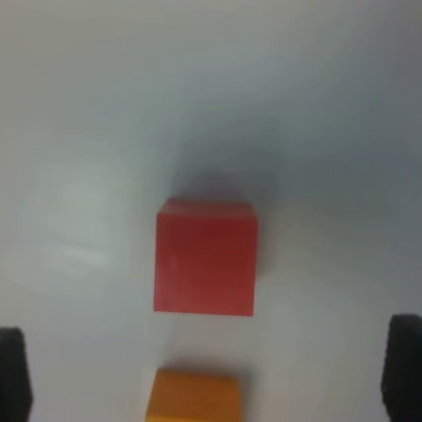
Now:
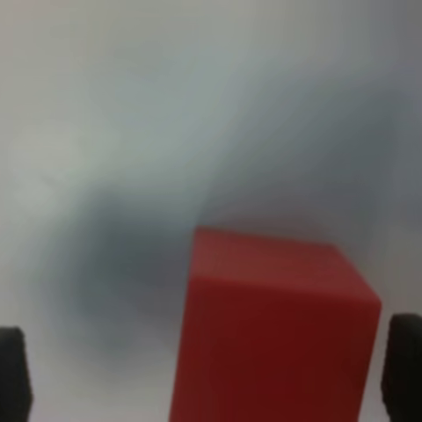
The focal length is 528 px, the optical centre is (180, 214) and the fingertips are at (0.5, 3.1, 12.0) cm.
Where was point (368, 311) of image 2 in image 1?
[254, 225]
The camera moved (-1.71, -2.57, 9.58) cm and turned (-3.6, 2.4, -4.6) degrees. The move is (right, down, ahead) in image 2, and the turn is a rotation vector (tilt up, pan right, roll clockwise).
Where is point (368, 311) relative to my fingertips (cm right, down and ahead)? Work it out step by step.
Match in image 1: (254, 225)
Lens distortion: small
With the camera's turn undone = (254, 225) rotated by (3.6, -2.4, 4.6) degrees = (232, 197)
Shift in x = 232 - 368 = -136 px
Pixels from centre = 232 - 180 = 52 px
Depth = (focal length * move right - pixels from centre * move ahead) / shift = (528 * (-1.71) - 52 * 9.58) / (-136) = (-902.88 - 498.16) / (-136) = -1401.04 / (-136) = 10.3 cm
Right of the camera = (x - centre x) * depth / focal length = (368 - 180) * 10.3 / 528 = 3.7 cm
Down from the camera = (y - centre y) * depth / focal length = (311 - 214) * 10.3 / 528 = 1.9 cm
From the fingertips = (right, down, depth) - fingertips = (3.7, 1.9, 10.3) - (0.5, 3.1, 12.0) = (3.2, -1.2, -1.7) cm
Between the fingers? maybe
